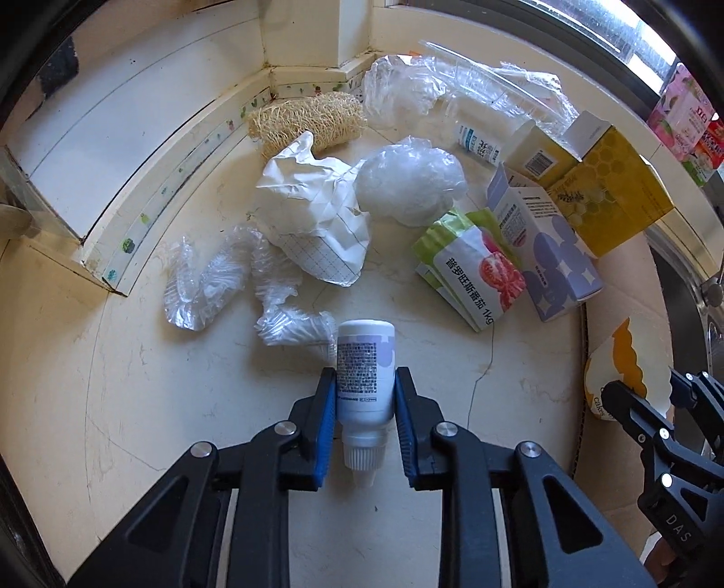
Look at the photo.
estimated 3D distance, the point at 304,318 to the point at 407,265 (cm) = 7.7
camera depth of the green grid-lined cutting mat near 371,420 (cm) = No green grid-lined cutting mat in view
